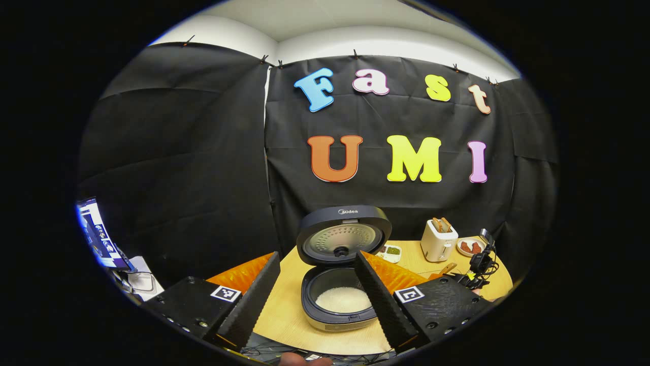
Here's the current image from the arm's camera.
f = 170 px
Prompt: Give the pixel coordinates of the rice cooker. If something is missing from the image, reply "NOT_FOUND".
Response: (339, 274)

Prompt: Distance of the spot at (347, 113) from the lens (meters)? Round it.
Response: 0.84

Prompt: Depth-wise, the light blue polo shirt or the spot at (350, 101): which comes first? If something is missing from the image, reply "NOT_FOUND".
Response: NOT_FOUND

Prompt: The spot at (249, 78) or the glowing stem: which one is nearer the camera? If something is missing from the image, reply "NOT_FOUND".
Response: NOT_FOUND

